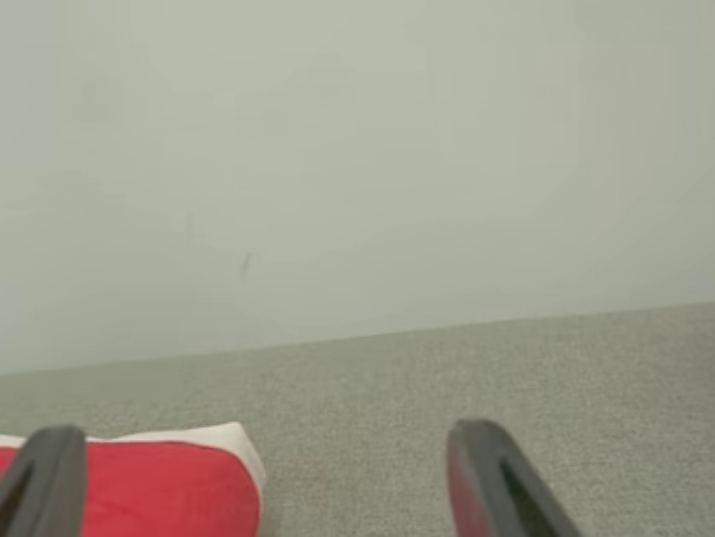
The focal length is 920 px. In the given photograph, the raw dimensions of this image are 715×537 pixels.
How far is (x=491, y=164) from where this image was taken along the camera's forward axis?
62.0 cm

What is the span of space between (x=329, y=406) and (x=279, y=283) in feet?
0.84

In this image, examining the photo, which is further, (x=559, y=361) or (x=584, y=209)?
(x=584, y=209)

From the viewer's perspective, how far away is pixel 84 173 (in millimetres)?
644

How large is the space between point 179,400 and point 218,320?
0.23m

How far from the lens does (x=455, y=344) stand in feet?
1.53

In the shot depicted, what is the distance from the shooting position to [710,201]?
0.62m

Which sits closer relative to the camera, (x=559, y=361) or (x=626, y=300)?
(x=559, y=361)

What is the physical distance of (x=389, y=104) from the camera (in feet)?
2.02

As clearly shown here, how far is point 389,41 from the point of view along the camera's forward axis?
0.60 metres

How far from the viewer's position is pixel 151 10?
60.7 cm

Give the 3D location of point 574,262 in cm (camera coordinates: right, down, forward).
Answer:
(14.6, -0.2, 63.7)

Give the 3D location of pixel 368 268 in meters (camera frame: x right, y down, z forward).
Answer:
(0.007, 0.001, 0.649)

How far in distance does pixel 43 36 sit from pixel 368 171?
231mm

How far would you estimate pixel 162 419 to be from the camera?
420mm

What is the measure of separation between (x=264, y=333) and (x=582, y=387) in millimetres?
318

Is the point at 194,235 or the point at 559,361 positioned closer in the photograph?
the point at 559,361

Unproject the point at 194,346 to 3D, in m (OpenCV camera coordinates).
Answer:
(-0.123, 0.058, 0.677)

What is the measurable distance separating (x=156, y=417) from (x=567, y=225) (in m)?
0.33

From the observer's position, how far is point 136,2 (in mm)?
607

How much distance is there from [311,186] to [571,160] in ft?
0.56
